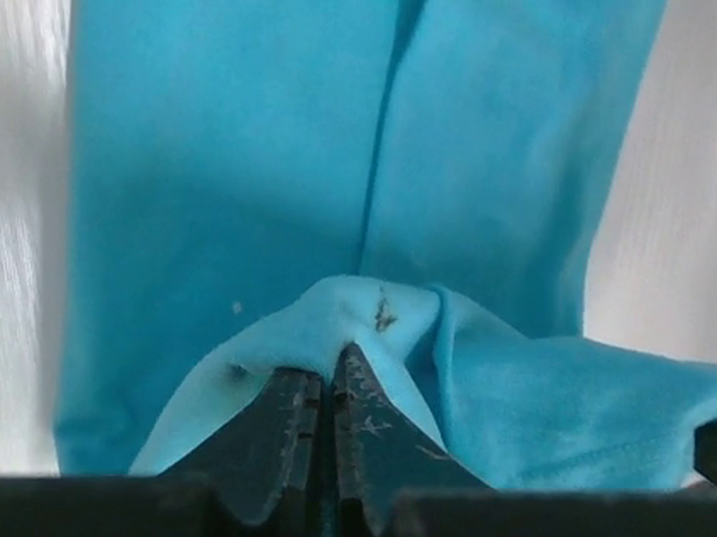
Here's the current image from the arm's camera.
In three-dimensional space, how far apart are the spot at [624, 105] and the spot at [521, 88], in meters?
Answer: 0.055 m.
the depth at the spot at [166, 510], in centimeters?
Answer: 3.5 cm.
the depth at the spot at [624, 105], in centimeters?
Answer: 28.4 cm.
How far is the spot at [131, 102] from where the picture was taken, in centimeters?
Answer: 19.1 cm.
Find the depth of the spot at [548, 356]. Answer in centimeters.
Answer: 23.8 cm.
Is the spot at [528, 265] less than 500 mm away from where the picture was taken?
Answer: Yes.
